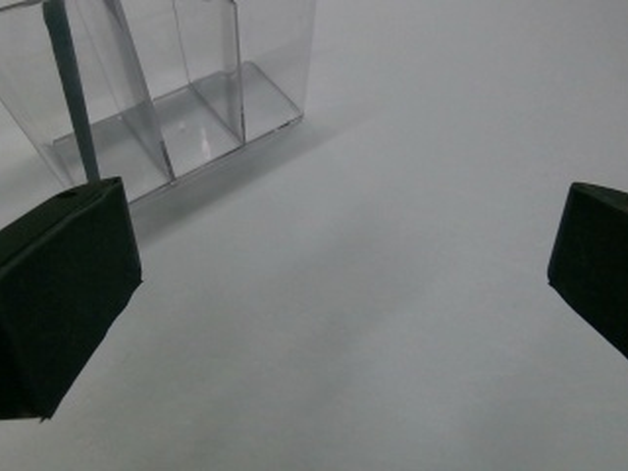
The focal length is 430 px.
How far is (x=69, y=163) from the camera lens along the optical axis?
161mm

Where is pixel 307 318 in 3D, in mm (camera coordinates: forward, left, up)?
(183, 3, -36)

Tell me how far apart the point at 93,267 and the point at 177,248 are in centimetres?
12.2

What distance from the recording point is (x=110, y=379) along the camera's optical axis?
6.47 inches

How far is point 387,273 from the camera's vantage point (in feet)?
0.647

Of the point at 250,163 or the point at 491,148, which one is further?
the point at 491,148

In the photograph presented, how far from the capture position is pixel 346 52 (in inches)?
10.84

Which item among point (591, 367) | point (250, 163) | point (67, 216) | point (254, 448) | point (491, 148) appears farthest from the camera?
point (491, 148)

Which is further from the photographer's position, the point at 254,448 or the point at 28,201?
the point at 28,201

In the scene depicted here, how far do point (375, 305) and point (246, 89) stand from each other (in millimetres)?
113

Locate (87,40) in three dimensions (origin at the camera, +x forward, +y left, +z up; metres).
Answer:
(0.131, 0.070, 0.060)

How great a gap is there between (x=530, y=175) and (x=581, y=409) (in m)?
0.123

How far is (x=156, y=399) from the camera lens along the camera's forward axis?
0.531 feet

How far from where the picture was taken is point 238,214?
0.207m

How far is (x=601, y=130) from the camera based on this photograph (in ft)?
0.848

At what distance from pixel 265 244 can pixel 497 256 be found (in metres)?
0.113

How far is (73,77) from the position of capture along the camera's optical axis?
0.137 meters
